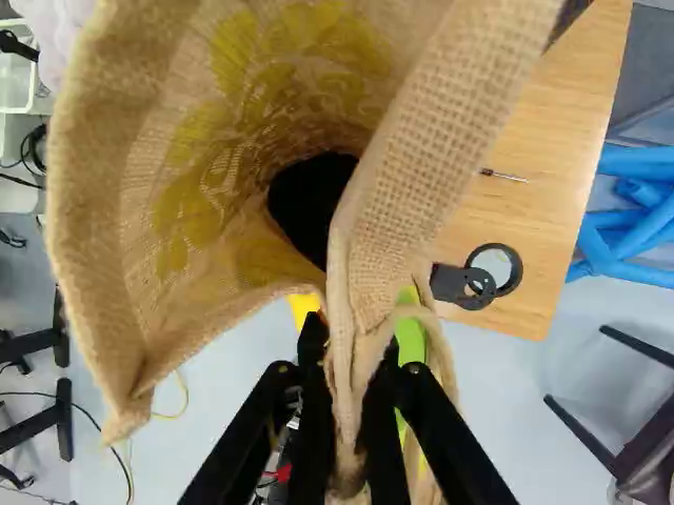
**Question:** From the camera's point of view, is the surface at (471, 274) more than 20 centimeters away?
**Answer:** yes

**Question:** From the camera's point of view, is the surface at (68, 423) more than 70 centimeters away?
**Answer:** yes

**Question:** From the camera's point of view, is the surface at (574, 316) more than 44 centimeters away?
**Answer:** yes

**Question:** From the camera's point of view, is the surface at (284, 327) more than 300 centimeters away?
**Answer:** no

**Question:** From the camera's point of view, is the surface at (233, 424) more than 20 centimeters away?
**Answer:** no

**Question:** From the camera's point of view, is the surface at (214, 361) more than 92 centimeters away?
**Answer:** yes

